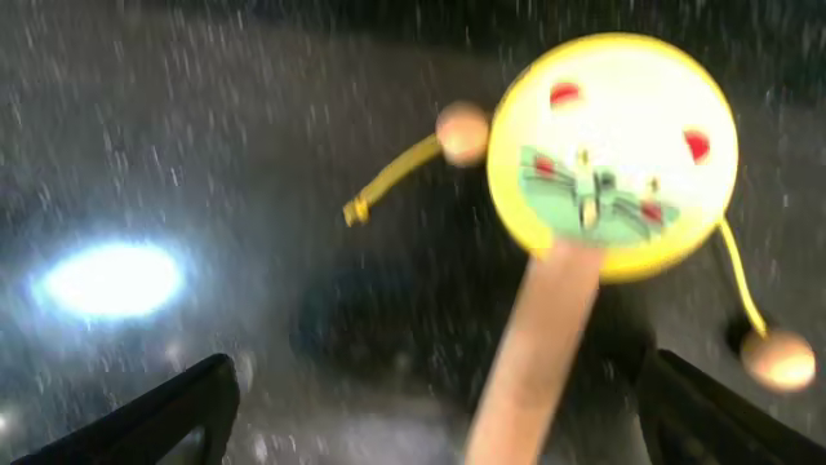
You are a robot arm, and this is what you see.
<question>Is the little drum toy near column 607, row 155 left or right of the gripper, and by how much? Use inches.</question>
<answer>right 1.5 inches</answer>
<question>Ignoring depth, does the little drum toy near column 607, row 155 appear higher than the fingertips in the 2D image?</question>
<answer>yes</answer>
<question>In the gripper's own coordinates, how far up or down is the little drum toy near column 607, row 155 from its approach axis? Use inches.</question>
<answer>up 2.0 inches</answer>
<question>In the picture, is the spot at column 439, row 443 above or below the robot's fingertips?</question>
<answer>below</answer>
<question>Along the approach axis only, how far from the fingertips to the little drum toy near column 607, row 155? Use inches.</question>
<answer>0.5 inches</answer>
